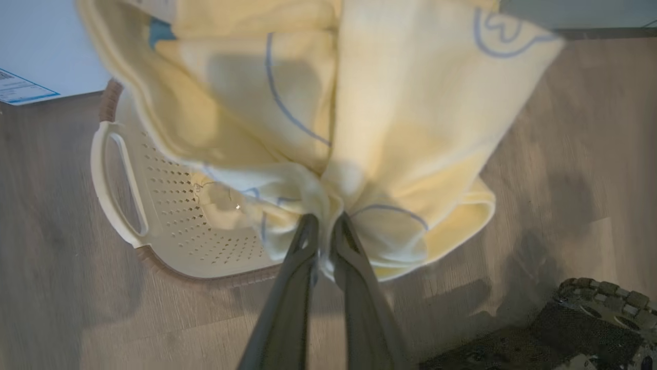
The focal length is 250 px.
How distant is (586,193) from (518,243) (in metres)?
0.23

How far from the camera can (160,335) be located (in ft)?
1.16

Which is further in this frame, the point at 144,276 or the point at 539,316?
the point at 539,316

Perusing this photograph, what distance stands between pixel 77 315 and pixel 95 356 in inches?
2.55

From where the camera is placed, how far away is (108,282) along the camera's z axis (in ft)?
1.14

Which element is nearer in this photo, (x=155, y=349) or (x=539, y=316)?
(x=155, y=349)

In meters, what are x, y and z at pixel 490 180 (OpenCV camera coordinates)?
(0.322, 0.001, 0.486)

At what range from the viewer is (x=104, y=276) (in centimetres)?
34.8

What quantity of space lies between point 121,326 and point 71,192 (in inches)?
8.21

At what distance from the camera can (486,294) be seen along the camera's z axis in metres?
0.45

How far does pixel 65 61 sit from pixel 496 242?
659 millimetres

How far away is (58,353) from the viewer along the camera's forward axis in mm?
332

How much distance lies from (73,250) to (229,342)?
0.26 m

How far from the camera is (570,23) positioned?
0.35 metres

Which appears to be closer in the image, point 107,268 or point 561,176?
point 107,268

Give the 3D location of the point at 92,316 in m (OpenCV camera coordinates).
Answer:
(-0.338, 0.196, 0.343)

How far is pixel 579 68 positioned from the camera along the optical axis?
575 mm

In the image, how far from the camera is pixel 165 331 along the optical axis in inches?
13.96

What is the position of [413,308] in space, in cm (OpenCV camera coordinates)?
(14.7, 21.8, 42.4)

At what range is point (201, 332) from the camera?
1.186 feet

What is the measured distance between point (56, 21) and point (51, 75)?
0.10 meters
